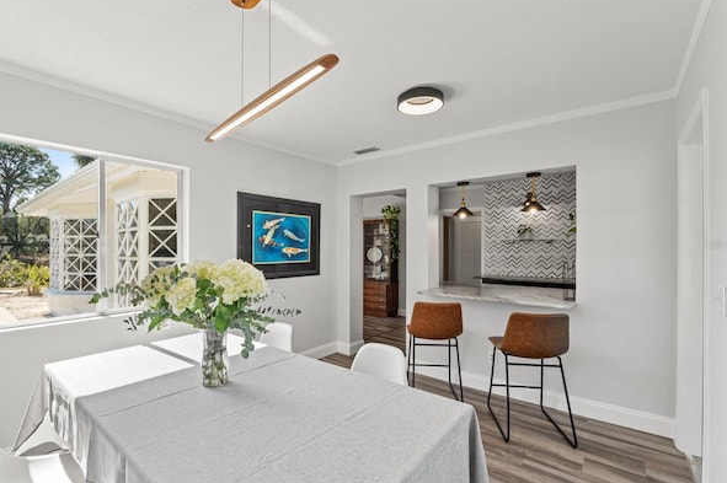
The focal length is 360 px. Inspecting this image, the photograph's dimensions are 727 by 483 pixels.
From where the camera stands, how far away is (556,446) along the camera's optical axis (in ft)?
8.41

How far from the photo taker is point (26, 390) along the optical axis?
232 cm

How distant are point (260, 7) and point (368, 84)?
988mm

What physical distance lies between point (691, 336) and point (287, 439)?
2792 millimetres

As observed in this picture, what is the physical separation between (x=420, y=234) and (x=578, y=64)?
212 centimetres

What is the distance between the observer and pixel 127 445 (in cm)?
114

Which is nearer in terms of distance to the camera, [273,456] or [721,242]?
[273,456]

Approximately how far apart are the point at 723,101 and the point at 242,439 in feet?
7.57

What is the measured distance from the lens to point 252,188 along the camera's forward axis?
3812mm

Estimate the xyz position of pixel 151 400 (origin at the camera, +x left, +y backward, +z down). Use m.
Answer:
(0.90, -1.48, 0.67)

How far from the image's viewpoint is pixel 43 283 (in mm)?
2536

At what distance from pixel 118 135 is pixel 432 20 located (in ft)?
8.23

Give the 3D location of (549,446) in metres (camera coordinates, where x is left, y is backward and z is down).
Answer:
(-1.32, -2.56, 1.47)

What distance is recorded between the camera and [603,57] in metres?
2.24

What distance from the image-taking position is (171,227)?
3237 millimetres

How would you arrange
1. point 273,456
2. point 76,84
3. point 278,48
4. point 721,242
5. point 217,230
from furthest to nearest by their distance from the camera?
point 217,230 → point 76,84 → point 278,48 → point 721,242 → point 273,456

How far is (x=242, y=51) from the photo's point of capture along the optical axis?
2113 millimetres

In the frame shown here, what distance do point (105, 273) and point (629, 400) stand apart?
4.30m

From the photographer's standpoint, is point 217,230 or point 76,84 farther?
point 217,230

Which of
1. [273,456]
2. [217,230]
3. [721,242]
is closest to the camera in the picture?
[273,456]

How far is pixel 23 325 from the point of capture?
2.38 m

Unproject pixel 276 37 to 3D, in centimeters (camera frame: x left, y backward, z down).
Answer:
(49, -198, -114)

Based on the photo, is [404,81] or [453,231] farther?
[453,231]
